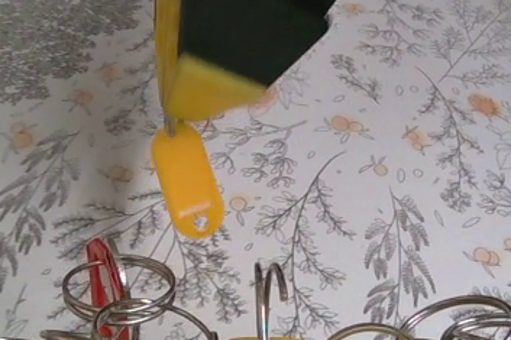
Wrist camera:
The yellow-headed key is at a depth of 8.8 in.
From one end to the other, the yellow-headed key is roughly 1.7 in.
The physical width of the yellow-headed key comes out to 0.8 in.
